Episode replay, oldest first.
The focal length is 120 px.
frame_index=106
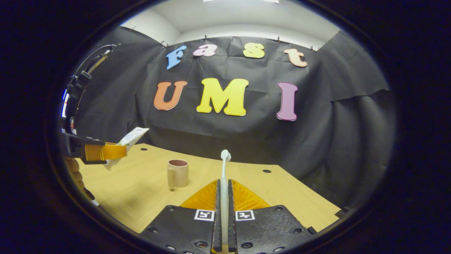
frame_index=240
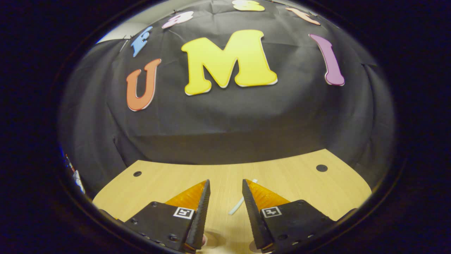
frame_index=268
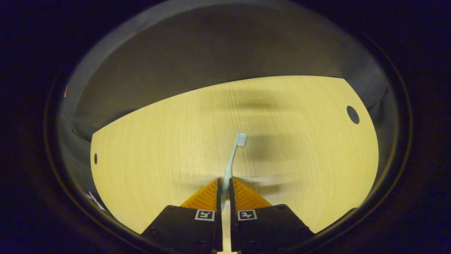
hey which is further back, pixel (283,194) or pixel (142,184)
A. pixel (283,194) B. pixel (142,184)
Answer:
B
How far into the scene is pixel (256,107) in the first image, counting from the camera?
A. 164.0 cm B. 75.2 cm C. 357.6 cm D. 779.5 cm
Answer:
B
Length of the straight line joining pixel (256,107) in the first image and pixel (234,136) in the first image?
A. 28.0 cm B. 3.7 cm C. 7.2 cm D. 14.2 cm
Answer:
A
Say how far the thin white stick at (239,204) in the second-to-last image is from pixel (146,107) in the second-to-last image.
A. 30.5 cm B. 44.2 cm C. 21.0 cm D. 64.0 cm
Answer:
D
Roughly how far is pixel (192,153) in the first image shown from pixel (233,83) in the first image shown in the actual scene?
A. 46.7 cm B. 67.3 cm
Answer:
B
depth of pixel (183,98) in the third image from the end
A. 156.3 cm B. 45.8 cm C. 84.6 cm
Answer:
C
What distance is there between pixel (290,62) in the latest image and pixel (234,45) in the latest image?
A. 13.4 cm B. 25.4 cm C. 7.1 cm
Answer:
A
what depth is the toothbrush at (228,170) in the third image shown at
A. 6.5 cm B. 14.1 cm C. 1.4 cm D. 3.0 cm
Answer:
B
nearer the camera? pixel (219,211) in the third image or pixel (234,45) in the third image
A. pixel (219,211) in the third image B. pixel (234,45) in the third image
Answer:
A
